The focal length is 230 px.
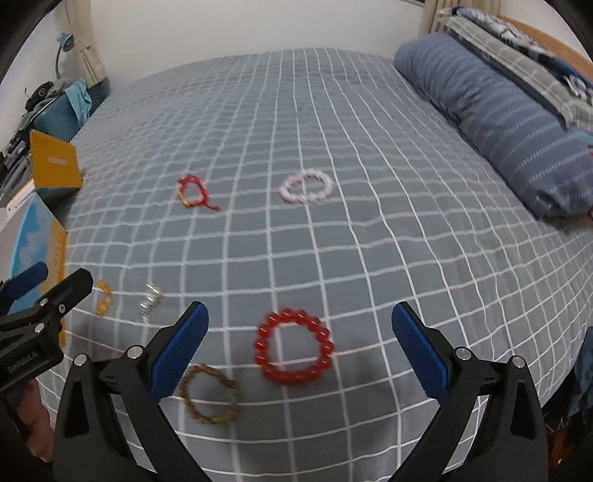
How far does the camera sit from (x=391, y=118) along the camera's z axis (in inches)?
19.24

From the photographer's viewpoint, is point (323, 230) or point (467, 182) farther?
point (467, 182)

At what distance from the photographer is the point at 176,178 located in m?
0.328

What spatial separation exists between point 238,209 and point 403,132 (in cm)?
40.4

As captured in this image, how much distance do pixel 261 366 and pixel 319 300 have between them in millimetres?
84

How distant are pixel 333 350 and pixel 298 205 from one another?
0.178m

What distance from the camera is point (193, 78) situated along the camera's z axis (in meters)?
0.659

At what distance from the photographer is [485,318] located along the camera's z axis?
0.195 metres

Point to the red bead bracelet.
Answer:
[294,347]

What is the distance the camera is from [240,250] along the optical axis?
0.245 metres

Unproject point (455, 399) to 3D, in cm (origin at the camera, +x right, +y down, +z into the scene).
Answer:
(4.4, 4.5, 4.2)

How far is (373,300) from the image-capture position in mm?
216

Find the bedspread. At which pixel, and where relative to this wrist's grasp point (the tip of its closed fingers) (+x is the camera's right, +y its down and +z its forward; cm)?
(371,230), offset (8.2, -5.0, 13.7)

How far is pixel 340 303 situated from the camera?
0.705 ft

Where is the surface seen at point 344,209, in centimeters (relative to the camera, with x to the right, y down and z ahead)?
(5.4, -4.1, 28.4)

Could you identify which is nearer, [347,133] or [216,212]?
[216,212]

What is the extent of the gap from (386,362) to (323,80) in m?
0.803

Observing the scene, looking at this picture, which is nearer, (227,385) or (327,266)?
(227,385)

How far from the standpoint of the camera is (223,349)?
0.187 meters
